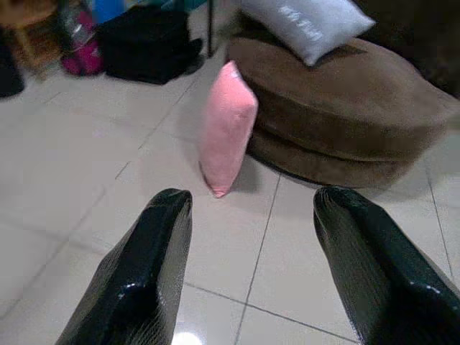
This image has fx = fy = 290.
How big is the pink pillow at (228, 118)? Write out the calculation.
True size ~ 37.0 cm
Opposite edges: (209, 187), (240, 76)
Apparent size = sqrt((240 - 209)**2 + (187 - 76)**2) = 115 px
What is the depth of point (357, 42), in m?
1.041
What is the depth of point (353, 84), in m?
0.828
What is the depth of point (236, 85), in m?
0.858
